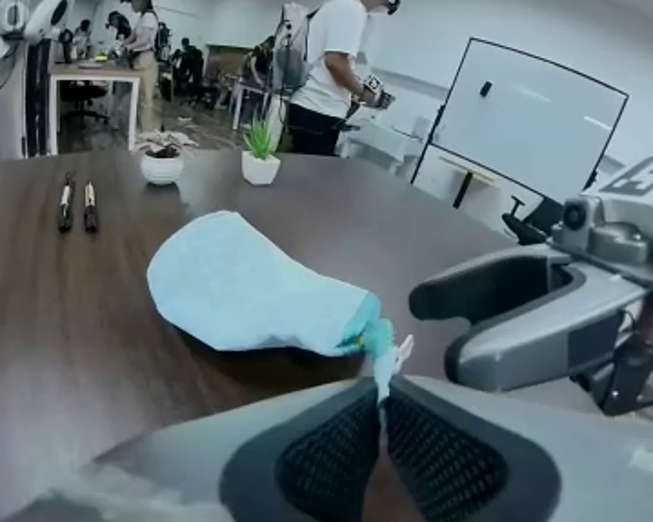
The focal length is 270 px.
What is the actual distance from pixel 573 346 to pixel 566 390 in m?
0.235

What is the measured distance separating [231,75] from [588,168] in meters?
4.891

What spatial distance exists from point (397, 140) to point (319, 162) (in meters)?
2.298

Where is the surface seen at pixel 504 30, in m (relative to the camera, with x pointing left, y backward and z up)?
(-1.661, -1.792, 2.278)

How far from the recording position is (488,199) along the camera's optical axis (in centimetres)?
241.2

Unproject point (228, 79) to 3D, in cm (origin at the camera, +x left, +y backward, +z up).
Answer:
(173.0, -399.6, 296.4)

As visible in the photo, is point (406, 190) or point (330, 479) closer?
point (330, 479)

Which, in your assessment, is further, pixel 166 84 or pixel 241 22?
pixel 241 22

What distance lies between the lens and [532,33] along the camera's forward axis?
1.636 metres

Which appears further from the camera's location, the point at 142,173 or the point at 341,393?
the point at 142,173

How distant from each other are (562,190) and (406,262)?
167.3 centimetres

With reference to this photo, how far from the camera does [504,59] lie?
129.4 cm

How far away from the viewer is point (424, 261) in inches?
15.60

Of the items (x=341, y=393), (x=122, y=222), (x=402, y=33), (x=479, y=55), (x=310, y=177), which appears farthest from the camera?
(x=402, y=33)

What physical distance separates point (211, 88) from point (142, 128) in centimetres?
251.0

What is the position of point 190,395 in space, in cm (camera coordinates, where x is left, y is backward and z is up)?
(9.1, -16.8, -8.8)

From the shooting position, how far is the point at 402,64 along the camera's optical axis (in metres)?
2.607

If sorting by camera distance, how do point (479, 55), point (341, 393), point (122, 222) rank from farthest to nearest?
point (479, 55) → point (122, 222) → point (341, 393)

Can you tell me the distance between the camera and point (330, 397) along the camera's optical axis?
9.1 cm

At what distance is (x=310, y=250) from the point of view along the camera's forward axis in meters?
0.349

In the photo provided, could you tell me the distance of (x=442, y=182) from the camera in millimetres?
2729

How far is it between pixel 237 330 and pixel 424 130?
3.062 m

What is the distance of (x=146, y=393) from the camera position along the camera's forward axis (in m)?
0.160
